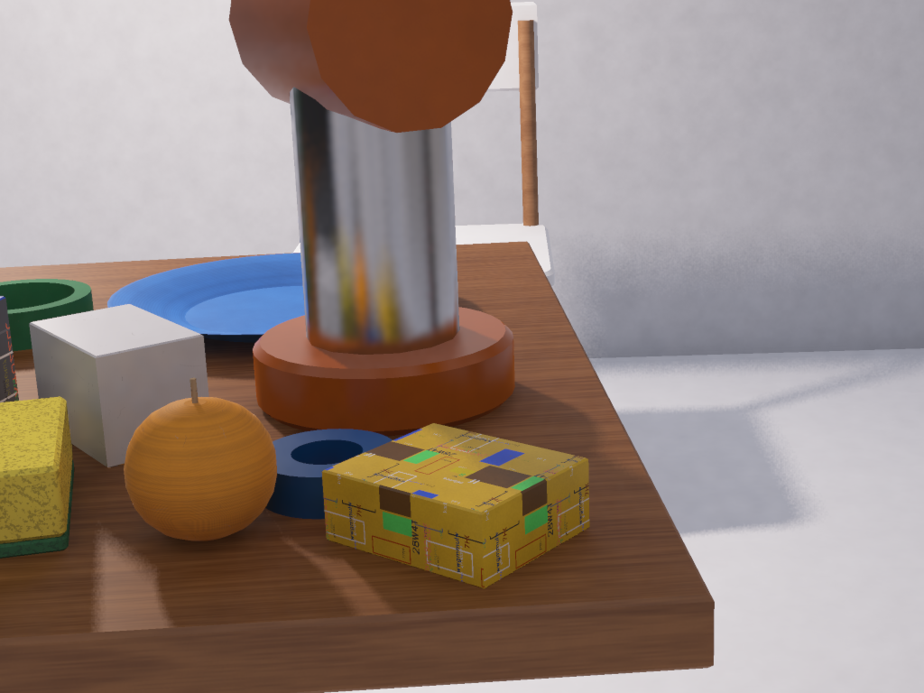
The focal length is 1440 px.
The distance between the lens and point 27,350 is 89 cm.
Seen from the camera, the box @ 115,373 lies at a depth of 67 cm.
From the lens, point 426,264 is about 72 cm away.
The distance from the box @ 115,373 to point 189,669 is 19 cm.
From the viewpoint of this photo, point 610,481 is 64 cm away.
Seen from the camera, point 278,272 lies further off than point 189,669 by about 51 cm.
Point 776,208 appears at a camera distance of 328 cm.
